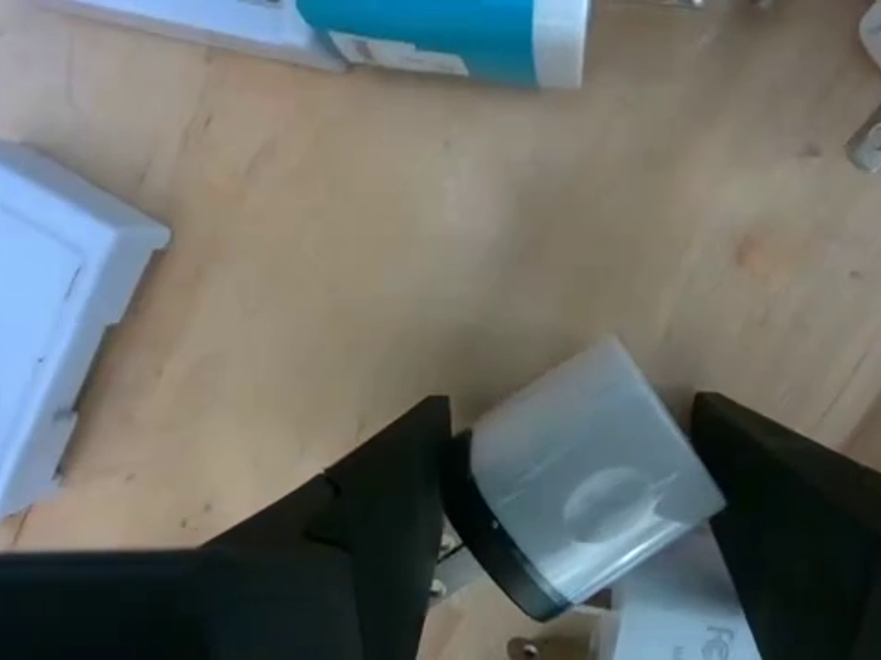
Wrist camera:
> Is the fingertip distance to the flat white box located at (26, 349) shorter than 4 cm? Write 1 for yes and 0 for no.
0
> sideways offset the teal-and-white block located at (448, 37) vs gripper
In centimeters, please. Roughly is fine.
left: 2
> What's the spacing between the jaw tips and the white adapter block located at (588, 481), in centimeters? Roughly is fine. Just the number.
2
